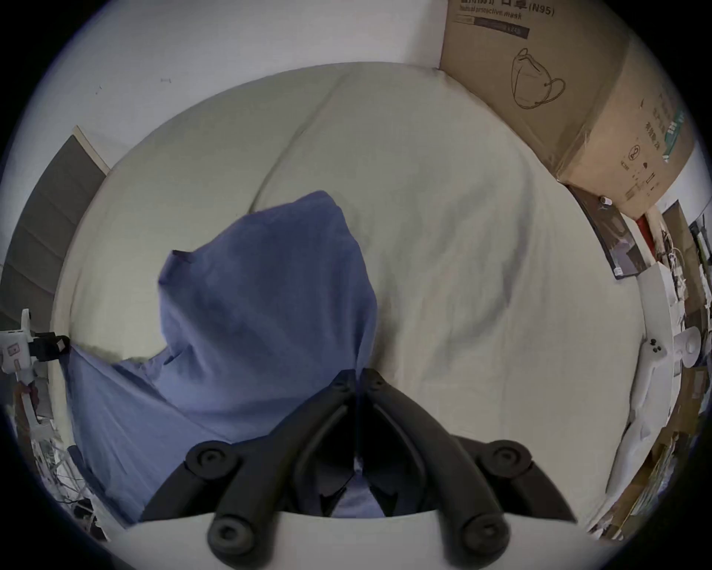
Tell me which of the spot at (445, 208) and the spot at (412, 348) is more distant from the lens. spot at (445, 208)
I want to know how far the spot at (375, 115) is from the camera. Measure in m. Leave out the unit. 0.221
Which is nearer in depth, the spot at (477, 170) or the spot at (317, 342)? spot at (317, 342)
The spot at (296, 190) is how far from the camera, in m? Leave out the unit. 0.169
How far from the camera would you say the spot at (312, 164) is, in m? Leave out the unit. 0.181
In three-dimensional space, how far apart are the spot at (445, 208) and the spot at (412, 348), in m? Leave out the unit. 0.116
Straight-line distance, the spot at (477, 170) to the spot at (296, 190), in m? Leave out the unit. 0.186
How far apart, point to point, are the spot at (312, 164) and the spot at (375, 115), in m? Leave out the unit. 0.134
